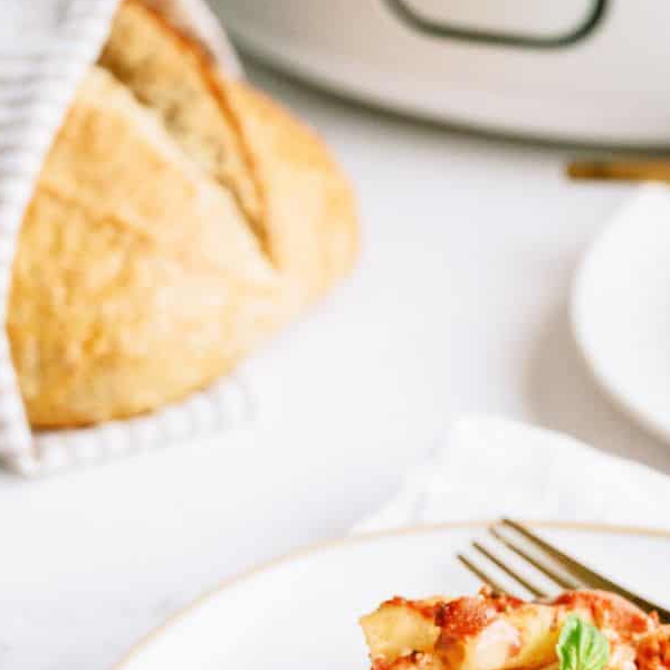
Determine the physical width of the crusty bread loaf. Answer in mm. Format: JSON
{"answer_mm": 118}

